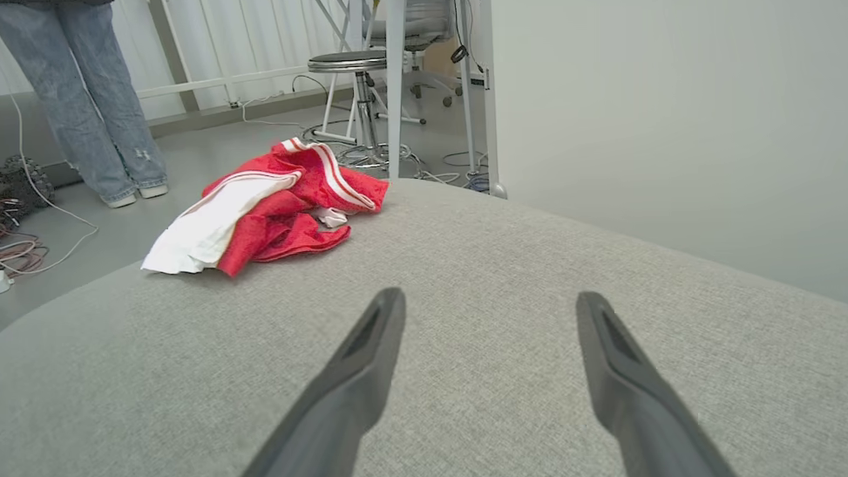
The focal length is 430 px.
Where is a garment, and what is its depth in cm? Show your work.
Position in the image: (58, 36)
Edge pixels: (47, 5), (117, 200)
Apparent size = √((117 - 47)² + (200 - 5)²) = 207 px
Actual size ≈ 71.3 cm
Distance = focal length × actual size / apparent size = 430 × 71.3 / 207 = 148.1 cm
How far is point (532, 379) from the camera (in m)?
0.243
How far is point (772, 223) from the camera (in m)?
0.510
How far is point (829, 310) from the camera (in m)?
0.294
